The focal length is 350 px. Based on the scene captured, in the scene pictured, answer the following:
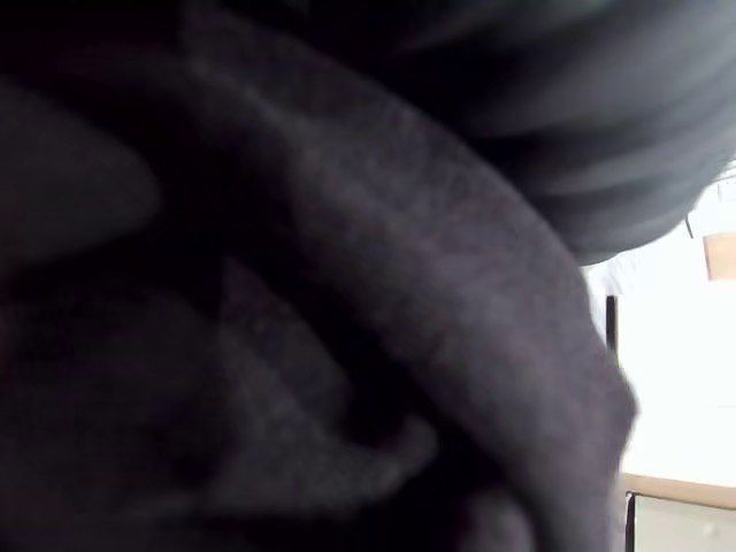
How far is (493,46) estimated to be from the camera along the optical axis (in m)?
0.048

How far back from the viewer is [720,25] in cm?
4.6

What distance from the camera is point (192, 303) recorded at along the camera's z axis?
0.175ft

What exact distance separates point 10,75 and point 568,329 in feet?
0.309

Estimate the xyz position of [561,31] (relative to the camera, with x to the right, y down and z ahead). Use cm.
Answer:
(2.4, -3.3, 4.5)

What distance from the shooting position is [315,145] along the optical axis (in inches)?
1.99

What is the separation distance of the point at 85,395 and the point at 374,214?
4.6 centimetres

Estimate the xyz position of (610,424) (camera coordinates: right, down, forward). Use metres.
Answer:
(0.042, 0.025, 0.062)

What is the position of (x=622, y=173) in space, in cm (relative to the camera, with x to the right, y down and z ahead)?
(4.1, -1.9, 5.9)

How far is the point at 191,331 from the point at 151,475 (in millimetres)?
19

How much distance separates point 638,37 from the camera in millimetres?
45

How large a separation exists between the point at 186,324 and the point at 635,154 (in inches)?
2.95

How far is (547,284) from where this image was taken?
60 mm

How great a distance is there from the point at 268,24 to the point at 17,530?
0.242ft

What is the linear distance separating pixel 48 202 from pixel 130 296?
0.017 m

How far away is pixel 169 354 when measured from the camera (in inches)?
1.99

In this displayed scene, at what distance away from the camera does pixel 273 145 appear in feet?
0.168

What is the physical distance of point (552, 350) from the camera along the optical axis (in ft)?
0.193
